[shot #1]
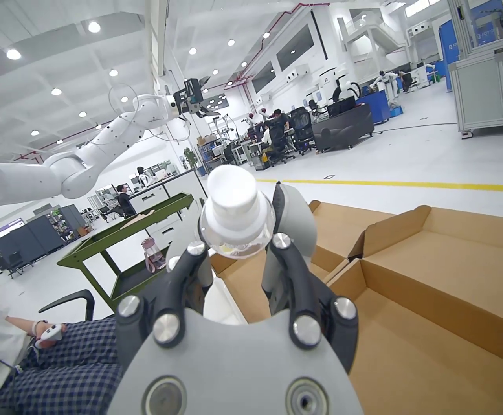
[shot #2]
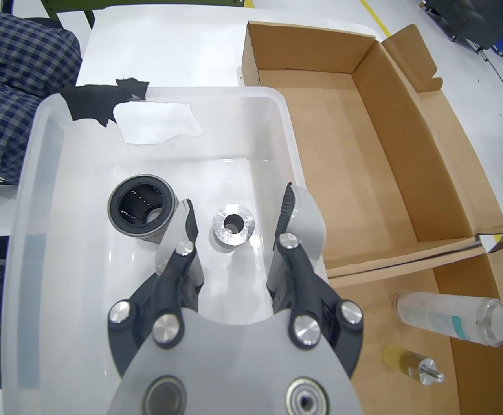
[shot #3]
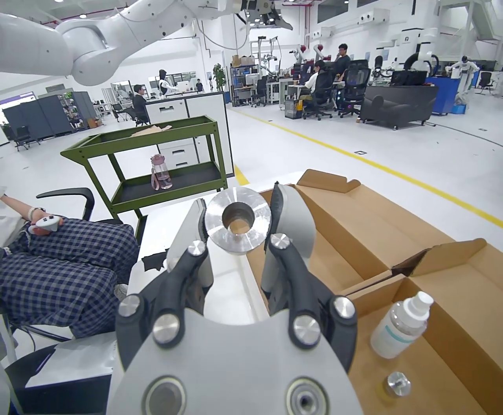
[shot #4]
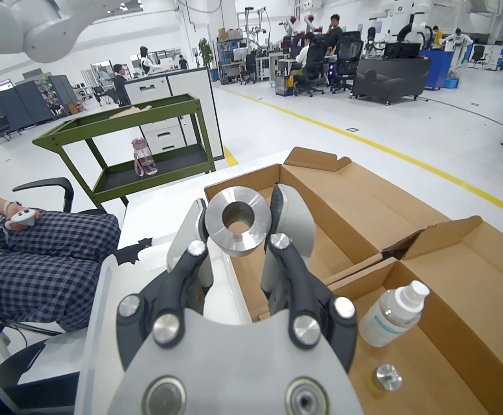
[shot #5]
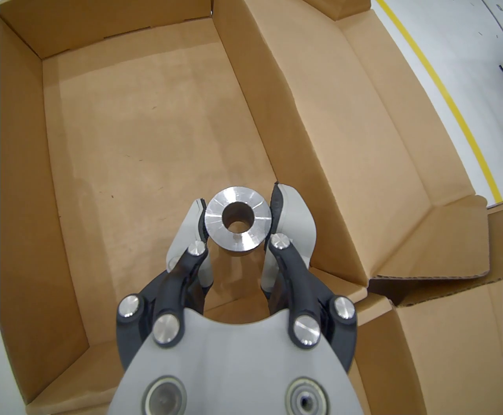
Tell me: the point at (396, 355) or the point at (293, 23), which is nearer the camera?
point at (396, 355)
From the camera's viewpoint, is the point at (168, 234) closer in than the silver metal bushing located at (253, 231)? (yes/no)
no
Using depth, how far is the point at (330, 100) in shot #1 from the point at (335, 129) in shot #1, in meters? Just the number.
0.70
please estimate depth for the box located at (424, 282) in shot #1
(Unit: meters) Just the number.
0.24
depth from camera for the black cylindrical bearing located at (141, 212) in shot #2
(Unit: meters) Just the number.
0.19
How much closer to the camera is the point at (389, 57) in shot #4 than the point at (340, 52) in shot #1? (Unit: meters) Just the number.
2.46
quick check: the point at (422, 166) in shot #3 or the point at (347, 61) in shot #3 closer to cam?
point at (422, 166) in shot #3
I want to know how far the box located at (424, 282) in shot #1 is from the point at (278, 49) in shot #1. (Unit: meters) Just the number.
8.16
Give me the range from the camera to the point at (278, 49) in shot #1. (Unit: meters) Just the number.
6.33
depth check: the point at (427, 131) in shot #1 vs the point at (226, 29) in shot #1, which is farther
point at (226, 29) in shot #1
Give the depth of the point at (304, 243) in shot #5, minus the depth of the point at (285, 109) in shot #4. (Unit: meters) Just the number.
-3.23
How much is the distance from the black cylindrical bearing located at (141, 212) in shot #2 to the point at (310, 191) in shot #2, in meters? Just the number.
0.20
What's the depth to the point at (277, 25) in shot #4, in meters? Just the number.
5.57
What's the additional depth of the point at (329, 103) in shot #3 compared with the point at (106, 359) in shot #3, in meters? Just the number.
3.92
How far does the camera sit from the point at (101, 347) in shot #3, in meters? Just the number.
0.52
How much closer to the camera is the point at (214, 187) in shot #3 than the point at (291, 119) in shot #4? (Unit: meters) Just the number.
1.75
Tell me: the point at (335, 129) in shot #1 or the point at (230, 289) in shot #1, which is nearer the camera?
point at (230, 289) in shot #1
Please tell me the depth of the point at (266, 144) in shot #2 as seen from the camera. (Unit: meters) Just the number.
0.20
